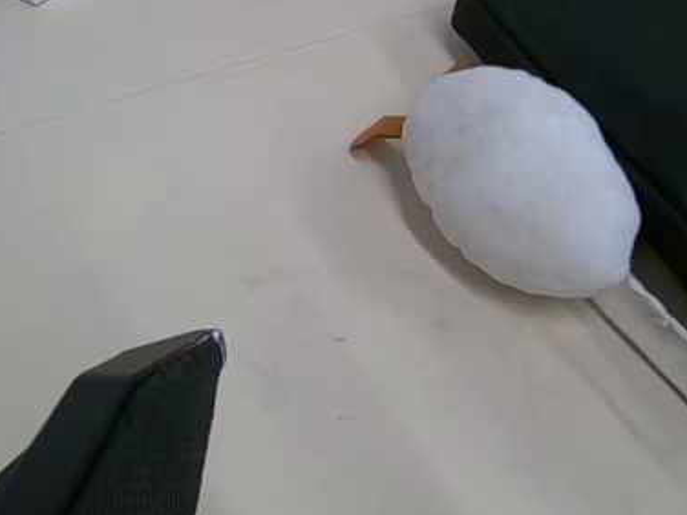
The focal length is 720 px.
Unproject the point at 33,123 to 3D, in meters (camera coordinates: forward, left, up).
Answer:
(0.291, 0.120, 0.052)

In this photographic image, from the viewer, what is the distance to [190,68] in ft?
1.023

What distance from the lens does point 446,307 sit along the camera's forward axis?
0.731ft

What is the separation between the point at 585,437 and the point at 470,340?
0.143 feet

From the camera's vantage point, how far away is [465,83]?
238 mm

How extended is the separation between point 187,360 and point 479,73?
17.9 cm

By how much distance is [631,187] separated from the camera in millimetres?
230

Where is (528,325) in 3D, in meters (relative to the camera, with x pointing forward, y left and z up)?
(0.217, -0.057, -0.021)

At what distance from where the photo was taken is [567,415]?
0.648 feet

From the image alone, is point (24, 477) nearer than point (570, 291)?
Yes

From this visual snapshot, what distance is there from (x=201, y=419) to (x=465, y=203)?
0.148m

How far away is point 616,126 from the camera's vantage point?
23.7cm

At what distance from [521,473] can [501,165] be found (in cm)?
9.1

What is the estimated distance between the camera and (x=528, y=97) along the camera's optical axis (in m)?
0.225

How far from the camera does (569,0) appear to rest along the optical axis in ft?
0.934

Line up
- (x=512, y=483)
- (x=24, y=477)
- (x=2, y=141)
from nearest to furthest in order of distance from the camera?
(x=24, y=477) < (x=512, y=483) < (x=2, y=141)

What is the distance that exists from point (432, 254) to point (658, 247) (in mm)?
74

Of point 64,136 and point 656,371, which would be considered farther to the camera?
point 64,136

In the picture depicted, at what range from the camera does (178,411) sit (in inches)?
3.32

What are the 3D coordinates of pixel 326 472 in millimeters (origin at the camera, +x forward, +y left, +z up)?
(190, 4, -57)

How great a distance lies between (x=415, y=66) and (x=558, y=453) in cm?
18.0

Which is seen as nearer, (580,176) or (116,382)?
(116,382)

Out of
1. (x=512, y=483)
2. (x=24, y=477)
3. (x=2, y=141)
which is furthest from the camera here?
(x=2, y=141)
